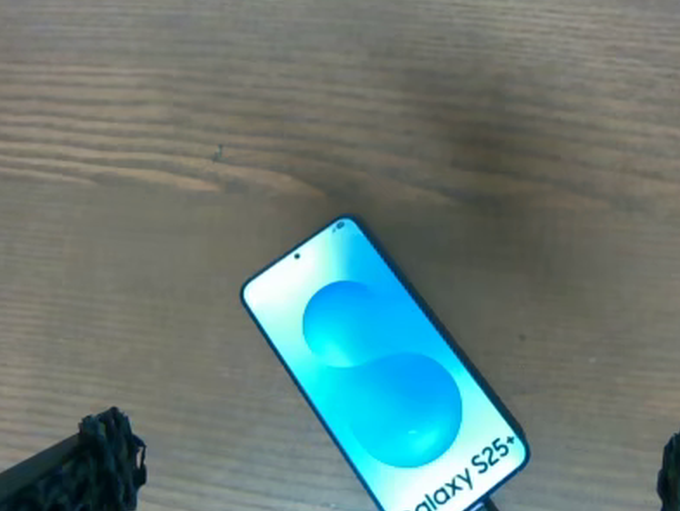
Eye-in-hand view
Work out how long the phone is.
approx. 6.0 in
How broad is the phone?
approx. 3.0 in
